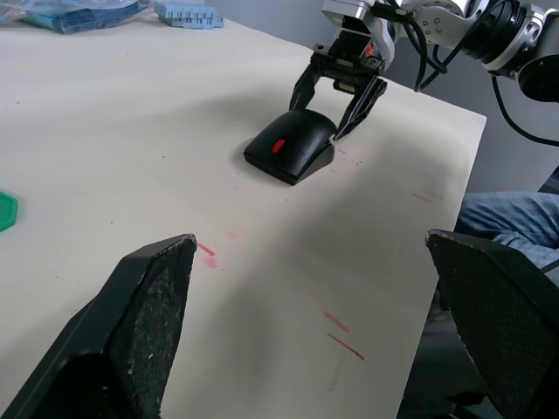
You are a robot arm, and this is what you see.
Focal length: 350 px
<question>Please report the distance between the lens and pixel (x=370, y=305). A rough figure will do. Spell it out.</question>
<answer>Two hundred three millimetres</answer>
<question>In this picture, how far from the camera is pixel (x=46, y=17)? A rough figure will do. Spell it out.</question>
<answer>Four hundred sixty-four millimetres</answer>
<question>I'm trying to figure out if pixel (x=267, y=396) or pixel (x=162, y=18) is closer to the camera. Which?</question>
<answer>Pixel (x=267, y=396)</answer>
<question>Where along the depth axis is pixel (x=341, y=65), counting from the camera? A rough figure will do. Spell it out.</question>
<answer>Three hundred fifty-seven millimetres</answer>
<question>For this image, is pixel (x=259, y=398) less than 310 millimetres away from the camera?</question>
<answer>Yes</answer>
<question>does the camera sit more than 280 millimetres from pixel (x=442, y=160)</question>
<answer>Yes</answer>
